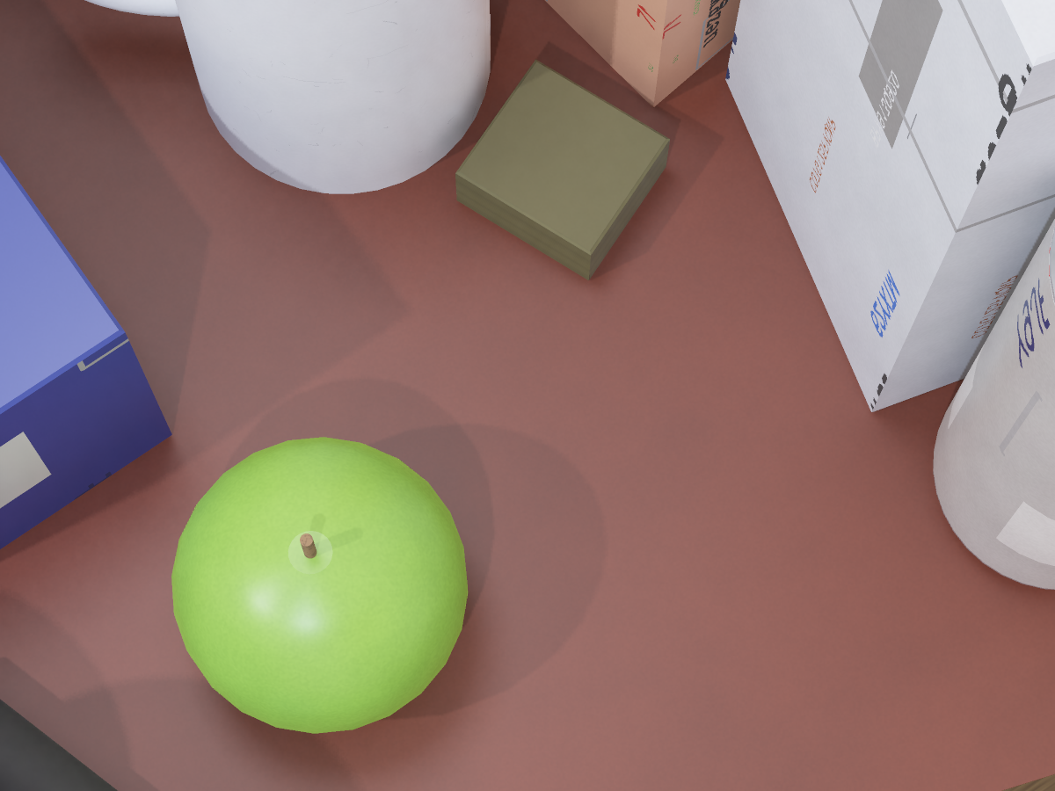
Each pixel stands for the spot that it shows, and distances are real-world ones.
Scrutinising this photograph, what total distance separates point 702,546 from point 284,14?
14.9 centimetres

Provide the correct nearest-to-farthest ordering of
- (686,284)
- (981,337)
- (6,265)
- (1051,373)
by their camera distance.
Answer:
(1051,373), (6,265), (981,337), (686,284)

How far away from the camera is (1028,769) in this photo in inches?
21.05

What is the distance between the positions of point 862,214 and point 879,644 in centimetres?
9.7

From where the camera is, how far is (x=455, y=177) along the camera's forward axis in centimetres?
55.8

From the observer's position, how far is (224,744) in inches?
21.07

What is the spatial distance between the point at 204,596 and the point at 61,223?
114 millimetres

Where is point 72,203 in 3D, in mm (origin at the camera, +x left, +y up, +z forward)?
(102, 43, 571)

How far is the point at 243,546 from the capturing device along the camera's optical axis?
19.42 inches

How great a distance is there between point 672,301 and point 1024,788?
77.3 cm

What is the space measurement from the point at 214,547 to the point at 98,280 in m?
0.095

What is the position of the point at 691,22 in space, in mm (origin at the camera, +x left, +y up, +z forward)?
(-35, 81, 549)

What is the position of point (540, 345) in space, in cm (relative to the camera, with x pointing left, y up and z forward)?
(-0.3, 1.1, 56.2)

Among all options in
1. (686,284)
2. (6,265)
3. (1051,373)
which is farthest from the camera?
(686,284)

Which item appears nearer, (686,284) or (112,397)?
(112,397)

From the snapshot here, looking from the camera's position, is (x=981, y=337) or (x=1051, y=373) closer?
(x=1051, y=373)

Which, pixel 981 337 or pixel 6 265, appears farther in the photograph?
pixel 981 337

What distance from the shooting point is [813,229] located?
0.550 meters

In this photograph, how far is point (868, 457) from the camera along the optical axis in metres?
0.555

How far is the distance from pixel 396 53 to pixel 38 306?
88 mm

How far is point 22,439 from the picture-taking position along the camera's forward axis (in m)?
0.501

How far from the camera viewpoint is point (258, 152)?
22.13 inches

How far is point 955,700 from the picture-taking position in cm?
53.9
